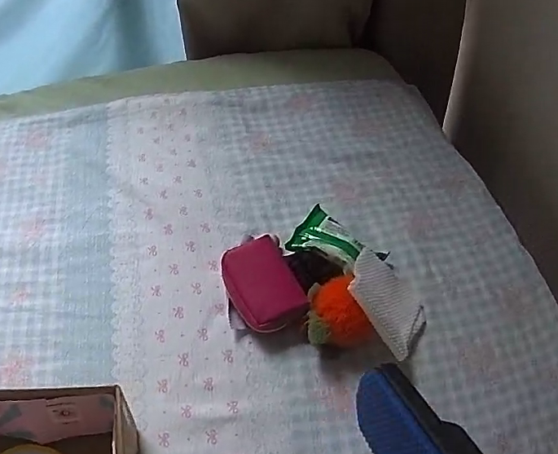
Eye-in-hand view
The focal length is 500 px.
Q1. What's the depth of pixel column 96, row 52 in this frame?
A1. Approx. 107.4 centimetres.

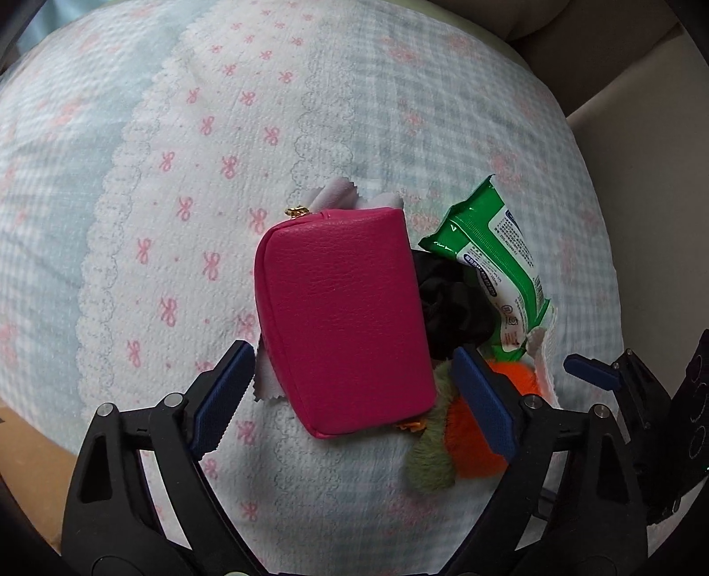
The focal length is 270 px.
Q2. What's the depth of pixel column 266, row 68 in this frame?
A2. Approx. 16.8 centimetres.

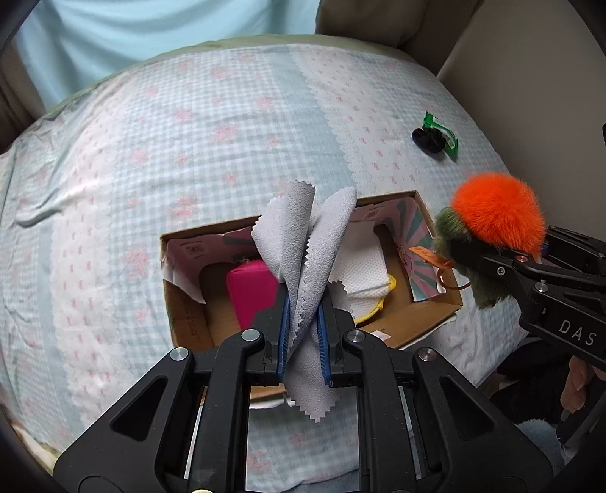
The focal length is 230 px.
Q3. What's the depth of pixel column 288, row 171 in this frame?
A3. Approx. 37.2 centimetres.

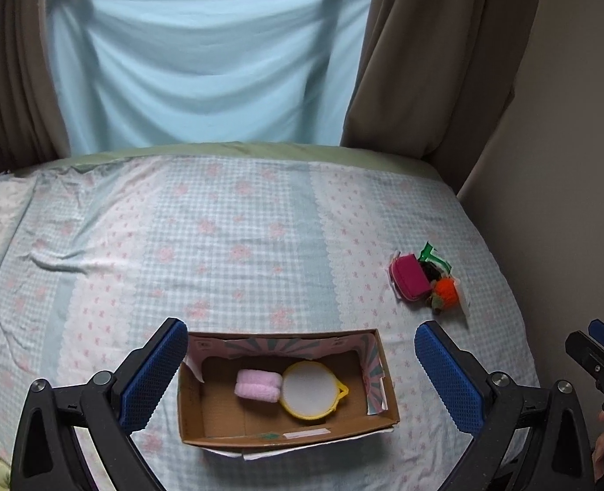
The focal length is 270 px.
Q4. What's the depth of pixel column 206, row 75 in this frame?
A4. Approx. 81.2 centimetres.

